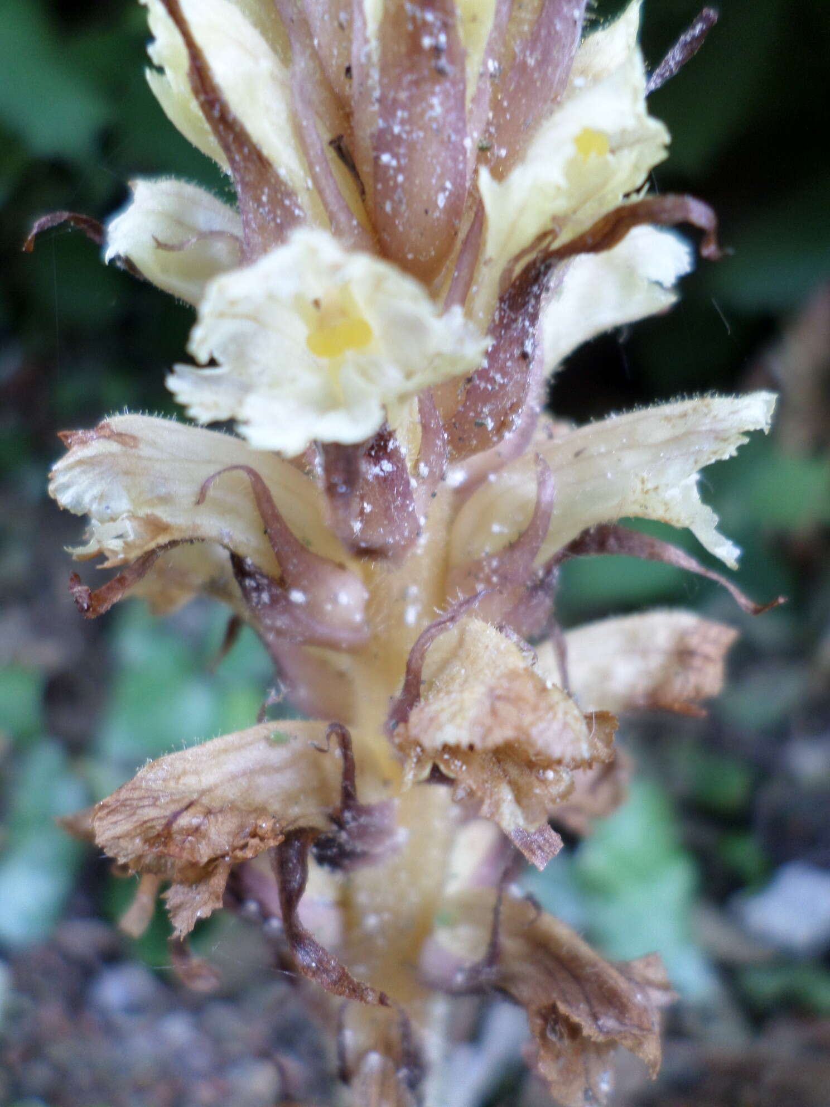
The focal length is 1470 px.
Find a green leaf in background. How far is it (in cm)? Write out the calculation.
Location: (643, 888)
Edge pixels: (617, 811), (690, 999)
Size in pixels = sqrt((690 - 617)^2 + (999 - 811)^2) = 202 px
Physical size ≈ 2.0 cm
Depth = focal length * physical size / size in pixels = 1470 * 2.0 / 202 = 14.6 cm
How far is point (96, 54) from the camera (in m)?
0.174
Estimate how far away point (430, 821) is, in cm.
9.2
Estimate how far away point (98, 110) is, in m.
0.171
